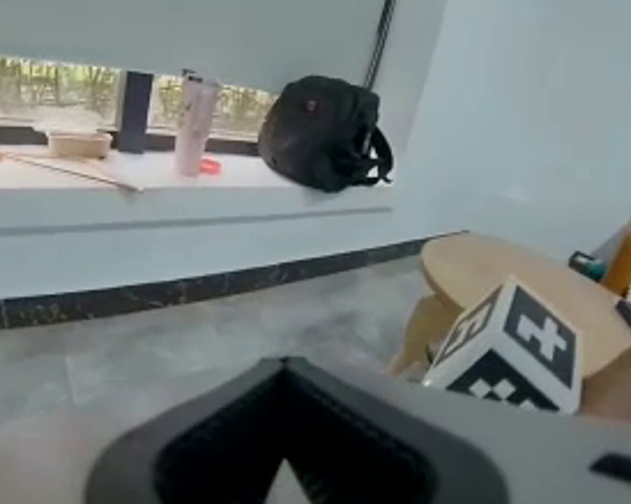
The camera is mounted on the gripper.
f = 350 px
Relative to the camera, pixel (452, 60) sits at a depth of 1.20m.
The camera sees pixel (102, 10) at a depth of 0.62m.
Measured from the camera, pixel (461, 288) is 0.55m away.
The vector from pixel (567, 116) to pixel (452, 60) has a length of 0.94m.
Depth-wise, pixel (551, 205) exceeds pixel (335, 219) by 0.55m.
From the lens, pixel (567, 116) is about 1.61m away.
Pixel (540, 113) appears at a camera distance of 1.71m.
